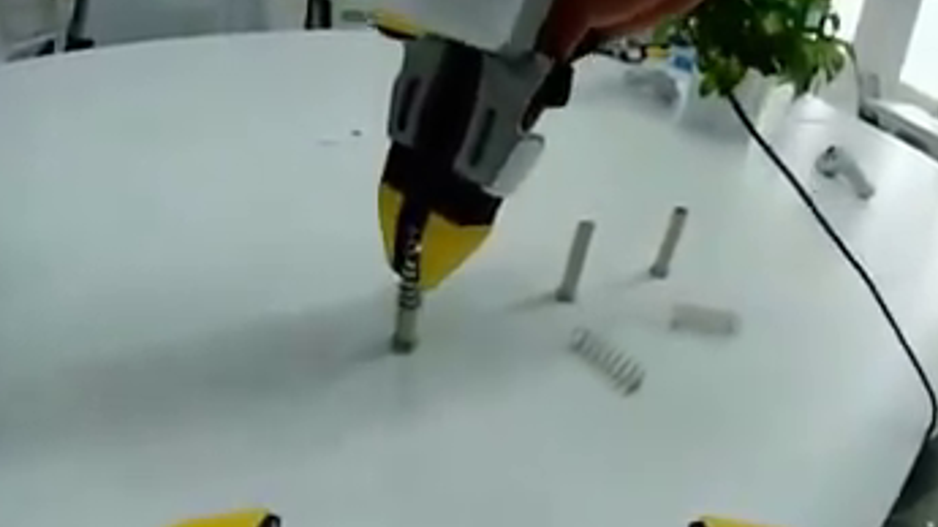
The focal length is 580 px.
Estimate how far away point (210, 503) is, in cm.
21.3
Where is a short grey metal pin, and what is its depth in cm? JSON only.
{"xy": [583, 229], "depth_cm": 37.5}
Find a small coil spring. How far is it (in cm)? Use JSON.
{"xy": [613, 365], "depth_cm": 34.6}
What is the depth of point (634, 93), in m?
1.055
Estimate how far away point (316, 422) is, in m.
0.267
